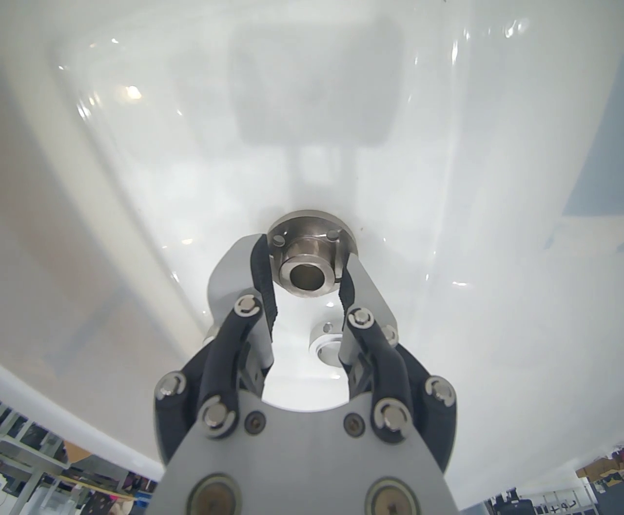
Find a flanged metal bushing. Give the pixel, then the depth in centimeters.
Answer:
(312,243), 12.3 centimeters

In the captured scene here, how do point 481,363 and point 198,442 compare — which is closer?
point 198,442

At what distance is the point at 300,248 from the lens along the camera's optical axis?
0.122 metres

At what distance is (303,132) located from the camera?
0.105 m

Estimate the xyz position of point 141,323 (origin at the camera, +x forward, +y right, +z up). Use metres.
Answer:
(0.186, -0.133, -0.051)

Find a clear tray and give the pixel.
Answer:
(147,161)

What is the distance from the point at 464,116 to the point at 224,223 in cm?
12.9

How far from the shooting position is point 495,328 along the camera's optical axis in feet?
0.543

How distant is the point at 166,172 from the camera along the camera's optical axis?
0.122 metres

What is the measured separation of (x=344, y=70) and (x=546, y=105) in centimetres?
8.6

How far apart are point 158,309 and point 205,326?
4.1 centimetres

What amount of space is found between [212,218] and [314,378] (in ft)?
0.613

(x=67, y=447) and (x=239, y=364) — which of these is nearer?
(x=239, y=364)

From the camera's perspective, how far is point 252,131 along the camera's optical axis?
0.349 feet

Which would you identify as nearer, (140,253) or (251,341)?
(251,341)

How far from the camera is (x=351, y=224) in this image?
0.130 metres

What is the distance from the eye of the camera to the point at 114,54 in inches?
3.59

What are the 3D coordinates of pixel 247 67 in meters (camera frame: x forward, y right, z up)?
(0.092, -0.023, 0.079)

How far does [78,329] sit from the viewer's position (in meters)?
0.139
